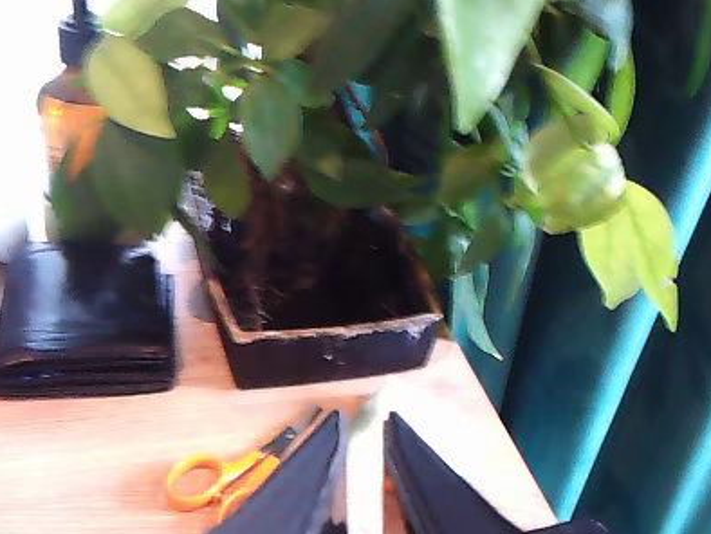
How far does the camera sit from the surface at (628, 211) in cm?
The range from the camera to the surface at (628, 211) is 34.0 centimetres.
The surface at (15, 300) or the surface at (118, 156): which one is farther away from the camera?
Between the surface at (15, 300) and the surface at (118, 156), the greater distance from the camera belongs to the surface at (15, 300).
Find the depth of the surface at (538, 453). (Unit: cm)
The surface at (538, 453) has a depth from the camera of 73.2 centimetres.
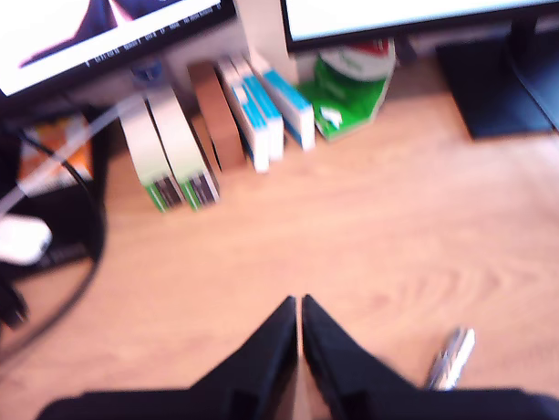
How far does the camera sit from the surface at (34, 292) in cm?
The range from the camera to the surface at (34, 292) is 39.2 centimetres.
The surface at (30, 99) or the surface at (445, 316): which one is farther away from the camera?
Between the surface at (30, 99) and the surface at (445, 316), the greater distance from the camera belongs to the surface at (30, 99).
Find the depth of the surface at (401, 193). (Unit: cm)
The surface at (401, 193) has a depth from the camera of 40.3 centimetres.
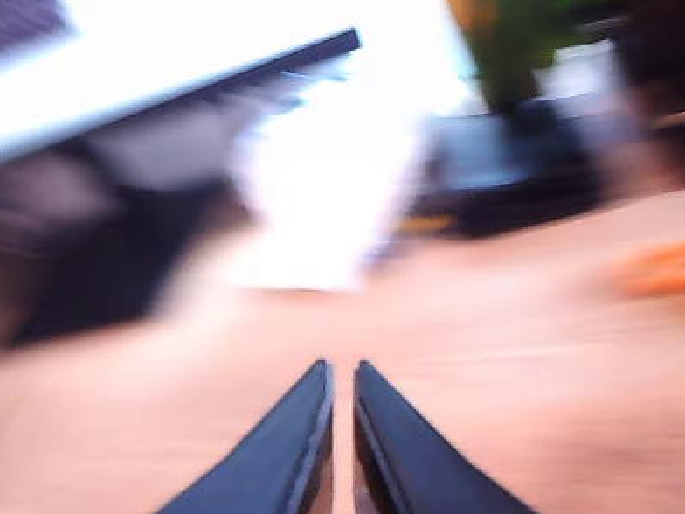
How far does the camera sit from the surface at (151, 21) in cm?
The range from the camera to the surface at (151, 21) is 42.5 centimetres.
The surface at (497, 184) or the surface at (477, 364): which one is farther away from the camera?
Between the surface at (497, 184) and the surface at (477, 364), the greater distance from the camera belongs to the surface at (497, 184).
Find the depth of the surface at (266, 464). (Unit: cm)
The surface at (266, 464) has a depth from the camera of 9.6 centimetres.
